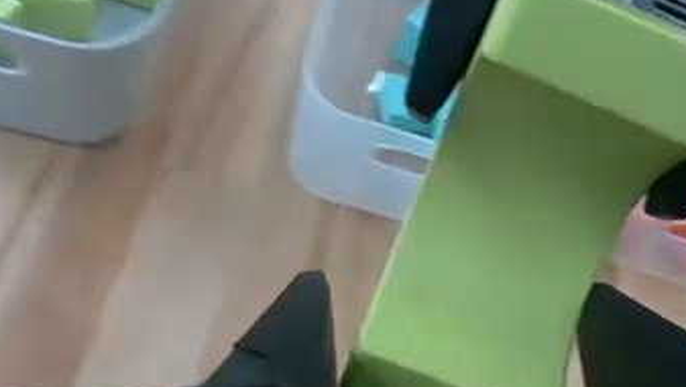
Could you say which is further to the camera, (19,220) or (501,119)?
(19,220)

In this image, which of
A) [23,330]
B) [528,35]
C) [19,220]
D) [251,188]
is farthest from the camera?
[251,188]

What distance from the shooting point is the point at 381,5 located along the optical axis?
1.407 ft

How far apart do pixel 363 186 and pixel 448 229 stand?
9.27 inches

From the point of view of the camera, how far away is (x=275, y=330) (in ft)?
0.269

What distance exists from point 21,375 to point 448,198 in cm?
24.0

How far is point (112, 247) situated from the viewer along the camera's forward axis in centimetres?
31.3

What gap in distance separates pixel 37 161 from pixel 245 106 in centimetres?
10.1

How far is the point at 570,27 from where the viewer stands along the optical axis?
0.078 m

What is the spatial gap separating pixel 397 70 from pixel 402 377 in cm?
32.7

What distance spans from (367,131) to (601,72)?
0.698 feet

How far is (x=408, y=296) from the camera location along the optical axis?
97 millimetres

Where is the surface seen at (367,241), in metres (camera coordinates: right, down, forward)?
(0.014, 0.025, 0.346)

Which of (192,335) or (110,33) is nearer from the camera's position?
(192,335)

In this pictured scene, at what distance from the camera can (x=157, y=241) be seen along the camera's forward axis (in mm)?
319

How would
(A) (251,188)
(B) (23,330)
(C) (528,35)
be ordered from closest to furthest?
(C) (528,35), (B) (23,330), (A) (251,188)

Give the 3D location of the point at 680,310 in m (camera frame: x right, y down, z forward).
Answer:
(0.205, 0.072, 0.373)

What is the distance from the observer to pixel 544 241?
9.6cm

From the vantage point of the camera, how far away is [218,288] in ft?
1.033

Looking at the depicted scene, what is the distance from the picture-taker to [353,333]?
0.320 m

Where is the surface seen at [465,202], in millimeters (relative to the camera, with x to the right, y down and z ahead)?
(18, 1, 95)

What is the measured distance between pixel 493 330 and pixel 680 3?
0.431m

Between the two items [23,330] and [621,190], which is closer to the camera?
[621,190]
